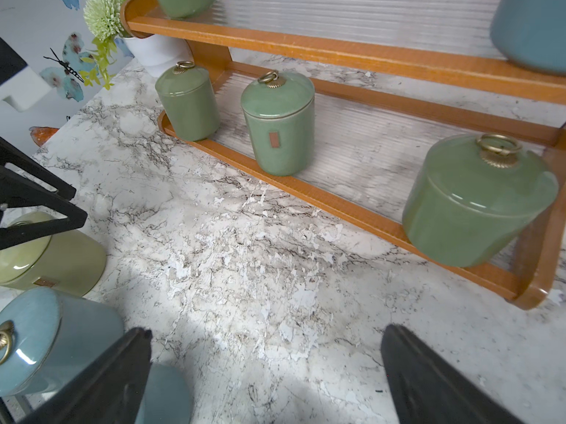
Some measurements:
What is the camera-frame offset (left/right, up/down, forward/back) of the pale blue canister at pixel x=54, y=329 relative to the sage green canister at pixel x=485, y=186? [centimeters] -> Left: 32.4 centimetres / down: 11.1 centimetres / forward: 4.5 centimetres.
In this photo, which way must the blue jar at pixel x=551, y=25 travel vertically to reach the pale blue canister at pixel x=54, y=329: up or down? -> Down.
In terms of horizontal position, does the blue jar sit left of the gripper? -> No.
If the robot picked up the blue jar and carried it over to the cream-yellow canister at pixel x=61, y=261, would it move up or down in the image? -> Down.
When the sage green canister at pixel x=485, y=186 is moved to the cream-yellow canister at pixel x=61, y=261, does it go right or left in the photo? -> Left.
